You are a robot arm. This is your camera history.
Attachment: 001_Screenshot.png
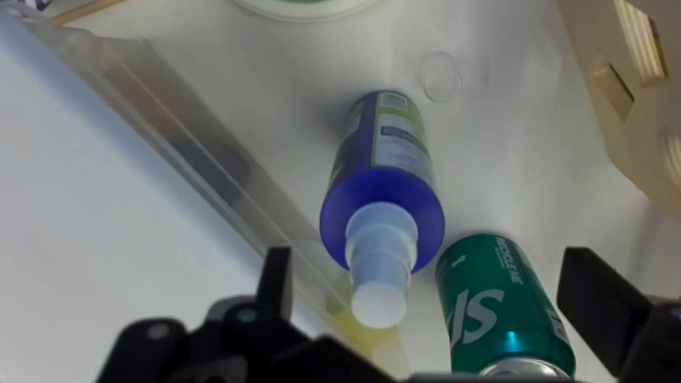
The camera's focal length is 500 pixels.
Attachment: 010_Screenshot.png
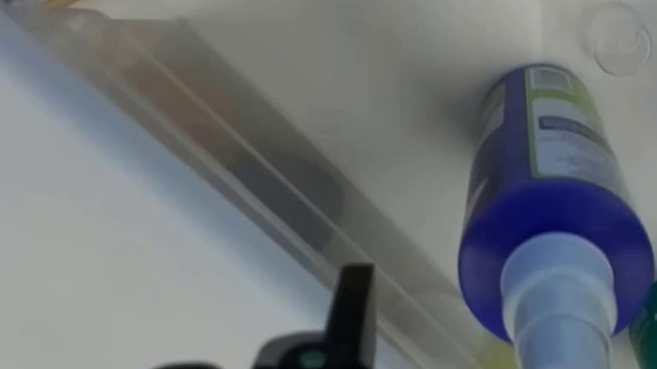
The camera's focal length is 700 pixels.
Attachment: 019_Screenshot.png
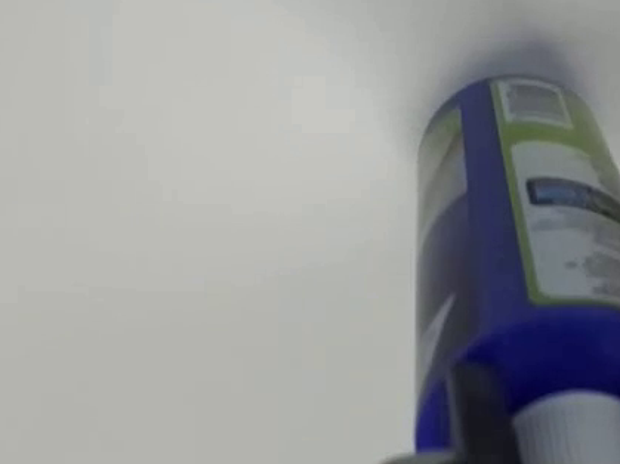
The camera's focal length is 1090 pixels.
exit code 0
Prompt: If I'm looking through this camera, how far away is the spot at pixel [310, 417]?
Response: Roughly 37.6 centimeters

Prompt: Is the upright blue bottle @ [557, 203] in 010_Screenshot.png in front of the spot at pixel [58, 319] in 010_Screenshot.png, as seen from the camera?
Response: Yes

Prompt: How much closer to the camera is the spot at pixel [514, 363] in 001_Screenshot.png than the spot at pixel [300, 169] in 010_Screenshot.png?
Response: 8.2 centimeters

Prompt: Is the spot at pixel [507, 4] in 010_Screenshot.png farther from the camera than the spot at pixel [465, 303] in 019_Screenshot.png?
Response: Yes

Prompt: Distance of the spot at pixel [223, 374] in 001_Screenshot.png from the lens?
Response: Roughly 11.2 centimeters

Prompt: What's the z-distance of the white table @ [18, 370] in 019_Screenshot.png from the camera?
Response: Roughly 38.8 centimeters

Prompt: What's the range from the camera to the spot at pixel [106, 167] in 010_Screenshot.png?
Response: Roughly 20.0 centimeters

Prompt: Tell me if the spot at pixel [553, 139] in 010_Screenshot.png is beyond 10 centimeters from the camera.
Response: Yes

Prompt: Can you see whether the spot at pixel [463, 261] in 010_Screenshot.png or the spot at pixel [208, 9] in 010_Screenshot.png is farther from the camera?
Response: The spot at pixel [208, 9] in 010_Screenshot.png

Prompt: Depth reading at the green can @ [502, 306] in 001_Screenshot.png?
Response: Roughly 27.5 centimeters

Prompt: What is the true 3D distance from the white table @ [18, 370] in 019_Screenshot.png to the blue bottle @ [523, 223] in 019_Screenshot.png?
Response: Roughly 23.6 centimeters

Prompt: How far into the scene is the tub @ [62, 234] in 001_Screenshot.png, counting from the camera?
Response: Roughly 22.8 centimeters

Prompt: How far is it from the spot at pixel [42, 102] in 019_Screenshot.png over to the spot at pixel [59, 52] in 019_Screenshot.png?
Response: Roughly 1.8 centimeters

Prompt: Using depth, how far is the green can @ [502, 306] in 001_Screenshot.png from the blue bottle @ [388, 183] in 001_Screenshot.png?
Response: Roughly 12.7 centimeters

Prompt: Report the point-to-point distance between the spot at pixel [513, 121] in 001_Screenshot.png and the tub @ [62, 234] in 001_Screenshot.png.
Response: Roughly 26.8 centimeters

